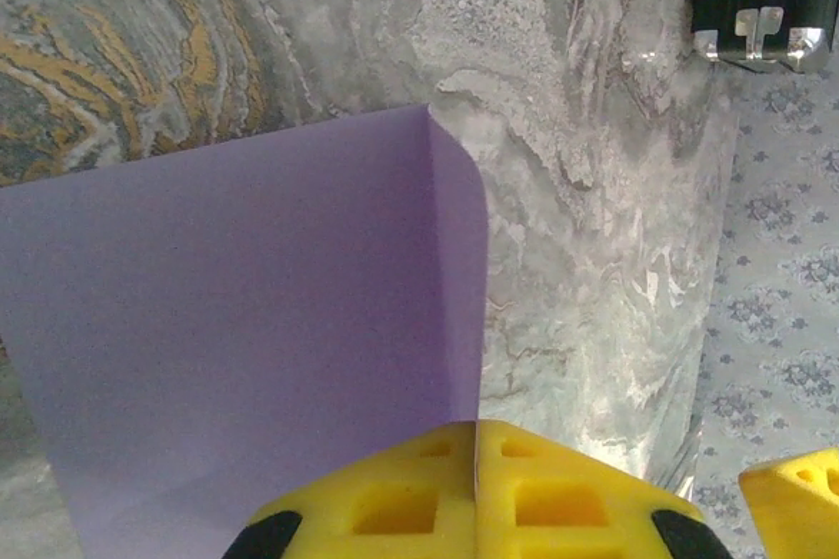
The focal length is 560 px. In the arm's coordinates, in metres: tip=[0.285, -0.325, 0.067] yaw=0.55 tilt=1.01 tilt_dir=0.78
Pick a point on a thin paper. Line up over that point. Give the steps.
Thin paper: at (243, 328)
Going straight down, the gripper lands at: (279, 377)
Offset right in the image: about -0.007 m
Offset up in the image: about 0.014 m
Image right, in the arm's axes = (cos(yaw), sin(yaw)) = (cos(0.55), sin(0.55)) = (0.853, 0.523)
Image up, in the arm's axes = (-sin(yaw), cos(yaw)) = (-0.523, 0.853)
Move = offset right * image right + offset up * image up = -0.007 * (0.853, 0.523) + 0.014 * (-0.523, 0.853) = (-0.013, 0.008) m
Target = tip + move = (0.285, -0.325) + (-0.013, 0.008) = (0.272, -0.317) m
Length of the move = sqrt((-0.013)^2 + 0.008^2) = 0.015 m
Lined up before the move (within 0.02 m)? 0.015 < 0.02, so yes
